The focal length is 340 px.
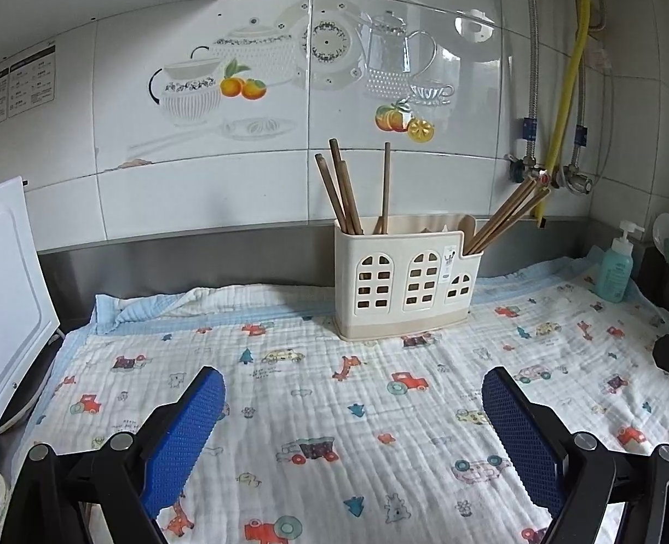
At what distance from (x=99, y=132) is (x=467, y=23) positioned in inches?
23.66

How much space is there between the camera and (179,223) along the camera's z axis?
46.7 cm

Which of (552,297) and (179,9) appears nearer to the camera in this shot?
(179,9)

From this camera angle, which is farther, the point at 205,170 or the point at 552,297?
the point at 552,297

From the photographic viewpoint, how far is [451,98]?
1.539 feet

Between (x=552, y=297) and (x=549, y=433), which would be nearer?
(x=549, y=433)

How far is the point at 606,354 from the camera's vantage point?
0.359 metres

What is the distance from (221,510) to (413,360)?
0.270 metres

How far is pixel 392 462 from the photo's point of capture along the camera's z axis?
25.8 centimetres

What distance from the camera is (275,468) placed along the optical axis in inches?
9.91

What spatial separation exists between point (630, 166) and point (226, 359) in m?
0.834

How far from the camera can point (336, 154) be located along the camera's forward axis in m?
0.322

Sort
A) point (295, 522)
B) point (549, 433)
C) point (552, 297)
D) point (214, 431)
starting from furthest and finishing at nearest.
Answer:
1. point (552, 297)
2. point (214, 431)
3. point (295, 522)
4. point (549, 433)

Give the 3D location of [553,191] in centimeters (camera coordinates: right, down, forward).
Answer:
(44.9, -16.9, 57.8)

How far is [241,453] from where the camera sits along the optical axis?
26.2 centimetres

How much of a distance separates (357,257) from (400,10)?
0.388 metres

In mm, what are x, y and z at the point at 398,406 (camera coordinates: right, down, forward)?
(64, 136, 319)

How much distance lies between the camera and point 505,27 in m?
0.423

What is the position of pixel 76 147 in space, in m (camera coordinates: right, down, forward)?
(-0.394, -0.188, 0.375)

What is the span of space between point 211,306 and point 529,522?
459 millimetres

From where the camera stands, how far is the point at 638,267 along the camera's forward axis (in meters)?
0.481

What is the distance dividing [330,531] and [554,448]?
0.695ft

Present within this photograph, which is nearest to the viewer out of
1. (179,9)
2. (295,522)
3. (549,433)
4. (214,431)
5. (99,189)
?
(549,433)
